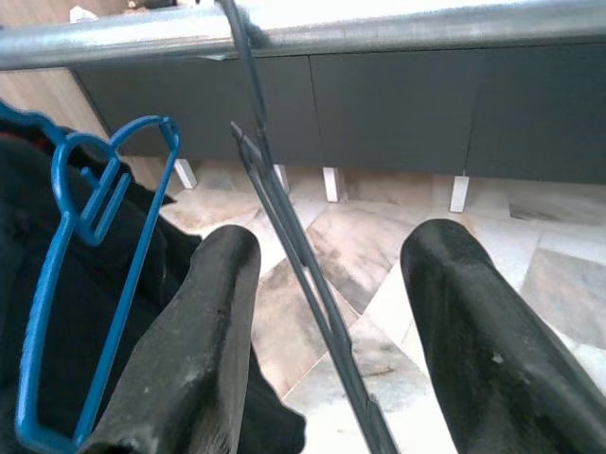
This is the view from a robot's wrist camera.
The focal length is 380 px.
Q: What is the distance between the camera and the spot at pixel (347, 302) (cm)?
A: about 99.7 centimeters
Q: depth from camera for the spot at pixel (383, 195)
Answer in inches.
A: about 49.0 inches
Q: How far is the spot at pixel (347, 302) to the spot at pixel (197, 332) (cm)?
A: about 95.9 centimeters
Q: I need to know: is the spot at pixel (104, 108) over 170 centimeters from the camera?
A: no
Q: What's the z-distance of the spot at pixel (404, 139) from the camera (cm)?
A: about 92.4 centimeters
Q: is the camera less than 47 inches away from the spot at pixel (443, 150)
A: yes
